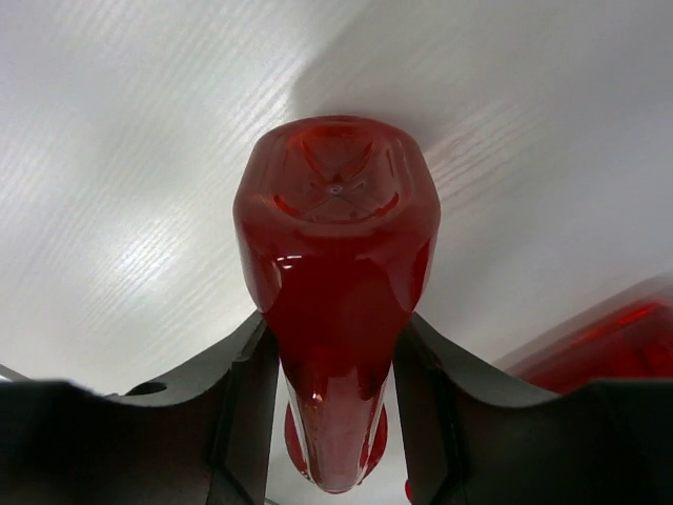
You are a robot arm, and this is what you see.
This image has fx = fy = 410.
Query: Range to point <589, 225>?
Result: About 6.8in.
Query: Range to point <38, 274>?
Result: About 8.9in.
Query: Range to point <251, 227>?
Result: About 3.9in.
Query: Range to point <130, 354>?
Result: About 10.4in.
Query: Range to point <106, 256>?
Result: About 8.3in.
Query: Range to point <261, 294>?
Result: About 4.3in.
